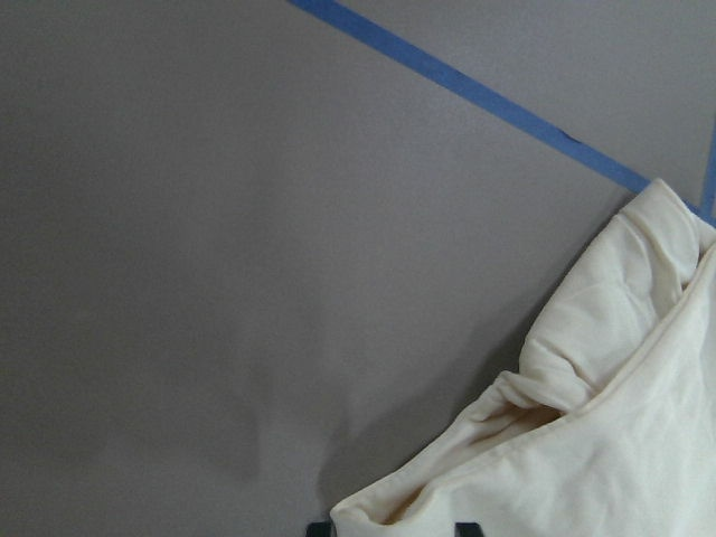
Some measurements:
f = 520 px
From where this photo was taken, how far away is the point at (x=646, y=122), in centimeters?
26 centimeters.
Estimate the true distance between the point at (x=646, y=122) and the point at (x=308, y=399). Measure in centimeters.
21 centimeters.
I want to know how far the point at (x=308, y=399) is from the camera. Measure in centimeters.
19 centimeters.
Looking at this photo, what's the depth of the point at (x=191, y=236), in centimeters?
18 centimeters.
